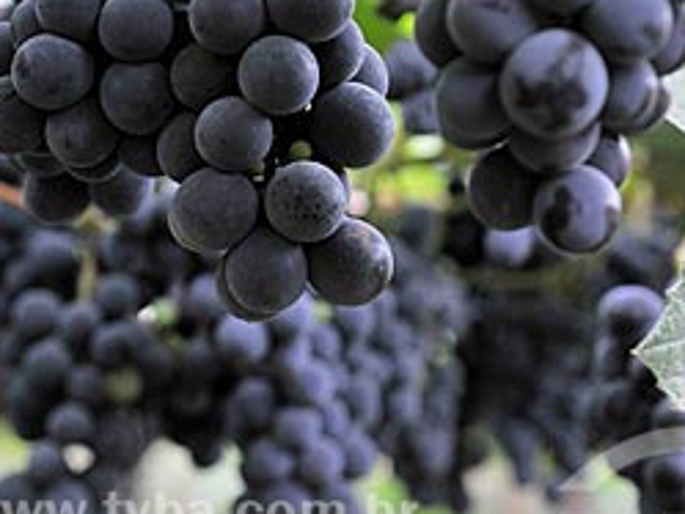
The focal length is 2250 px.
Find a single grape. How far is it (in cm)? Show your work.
Location: (554, 83)
Opposite edges: (529, 130), (579, 37)
Apparent size = sqrt((579 - 529)^2 + (130 - 37)^2) = 106 px
Physical size ≈ 1.8 cm
Depth = focal length * physical size / apparent size = 2250 * 1.8 / 106 = 38.2 cm
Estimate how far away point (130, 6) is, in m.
0.440
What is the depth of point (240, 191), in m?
0.429
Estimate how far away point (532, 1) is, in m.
0.396
